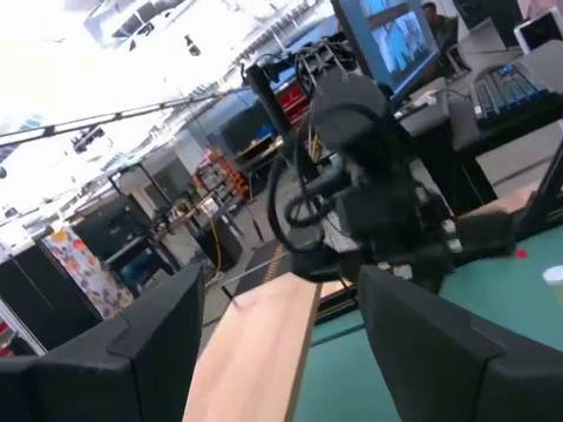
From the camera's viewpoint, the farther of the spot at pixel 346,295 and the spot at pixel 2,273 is the spot at pixel 2,273.
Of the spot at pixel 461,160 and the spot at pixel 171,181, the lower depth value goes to the spot at pixel 461,160.
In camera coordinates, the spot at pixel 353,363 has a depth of 58.9 centimeters.
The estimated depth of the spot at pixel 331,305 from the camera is 75.2 centimeters.
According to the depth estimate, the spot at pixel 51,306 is 422.5 centimeters from the camera.
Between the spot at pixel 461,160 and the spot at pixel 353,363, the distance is 63.7 centimeters.
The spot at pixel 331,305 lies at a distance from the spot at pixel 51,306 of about 457.0 centimeters.
